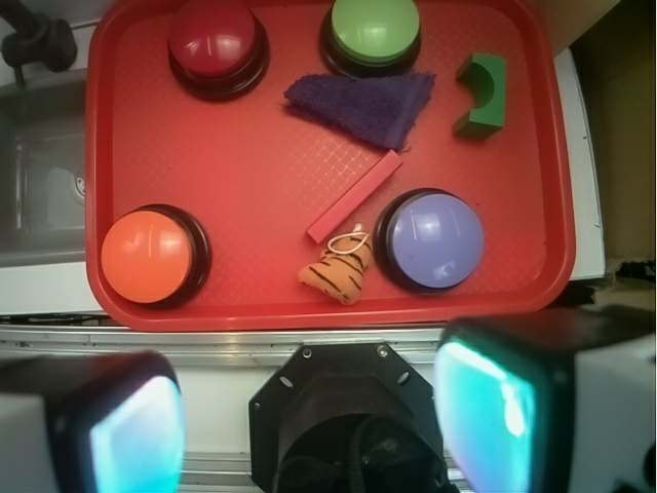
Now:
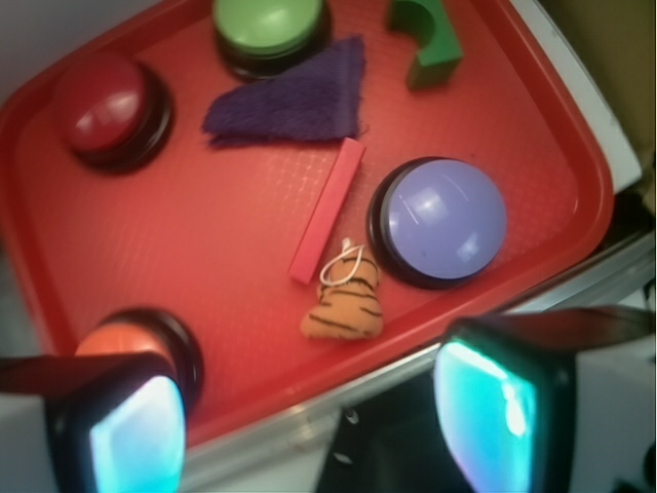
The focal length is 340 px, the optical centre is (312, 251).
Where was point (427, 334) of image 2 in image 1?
[386, 319]
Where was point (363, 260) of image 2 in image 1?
[365, 244]
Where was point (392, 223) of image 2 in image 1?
[397, 228]
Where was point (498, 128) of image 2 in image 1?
[505, 192]
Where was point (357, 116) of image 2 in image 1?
[406, 137]
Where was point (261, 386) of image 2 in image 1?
[247, 307]
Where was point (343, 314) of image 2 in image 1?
[335, 275]
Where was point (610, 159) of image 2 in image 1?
[580, 253]
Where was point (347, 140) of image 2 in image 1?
[391, 151]
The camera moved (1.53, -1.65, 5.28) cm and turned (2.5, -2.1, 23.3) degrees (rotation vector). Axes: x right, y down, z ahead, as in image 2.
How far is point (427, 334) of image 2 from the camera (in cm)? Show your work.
In image 1: (386, 319)
Lens distortion: small
Without the rotation = (386, 319) rotated by (-2.5, 2.1, -23.3) degrees = (424, 297)
Shift in y = 297 - 334 = -37 px
Pixels from centre = 297 - 251 = 46 px
Depth = (focal length · move down - pixels from centre · move ahead) / shift = (340 · (-1.65) - 46 · 5.28) / (-37) = (-561 - 242.88) / (-37) = -803.88 / (-37) = 21.7 cm
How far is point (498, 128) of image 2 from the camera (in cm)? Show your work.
In image 1: (505, 192)
Lens distortion: too large to triangulate
Depth by eye ≈ 23.1 cm
